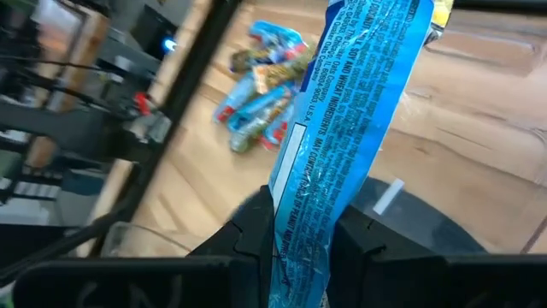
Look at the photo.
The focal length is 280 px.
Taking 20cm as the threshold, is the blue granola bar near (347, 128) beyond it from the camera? No
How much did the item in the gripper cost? The photo can't tell that.
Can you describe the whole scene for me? Black gripper fingers hold a blue package covered in small dark print over a light wooden surface. Behind it lies a small heap of blue, red and brownish wrapped items, along with a dark rounded shape. On the left, past a dark bar, there is a blurry area with cables and equipment.
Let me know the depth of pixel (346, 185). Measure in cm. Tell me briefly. Roughly 7.6cm from the viewpoint.
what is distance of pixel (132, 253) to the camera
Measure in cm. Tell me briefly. About 53.9cm.
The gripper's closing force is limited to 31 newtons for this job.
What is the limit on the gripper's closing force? The closing force is limited to 31 newtons.
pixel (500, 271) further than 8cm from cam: No
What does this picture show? A gripper holds a shiny blue wrapped snack up close, with a pile of other wrapped items on a light wooden surface behind it.
